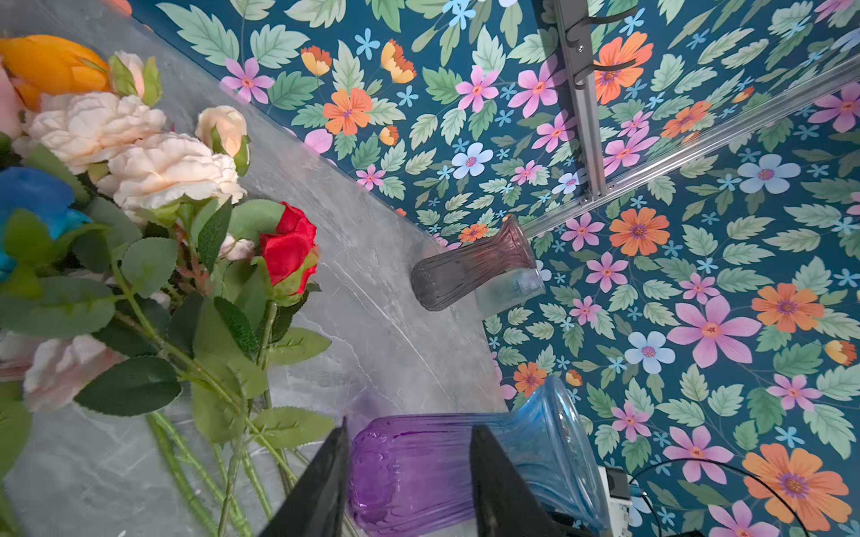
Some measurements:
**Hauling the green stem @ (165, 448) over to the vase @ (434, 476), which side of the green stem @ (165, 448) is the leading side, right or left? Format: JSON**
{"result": "right"}

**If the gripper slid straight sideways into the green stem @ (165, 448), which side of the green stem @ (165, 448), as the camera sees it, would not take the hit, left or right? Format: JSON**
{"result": "left"}

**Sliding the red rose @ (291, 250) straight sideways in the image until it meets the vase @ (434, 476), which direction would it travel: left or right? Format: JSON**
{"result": "right"}

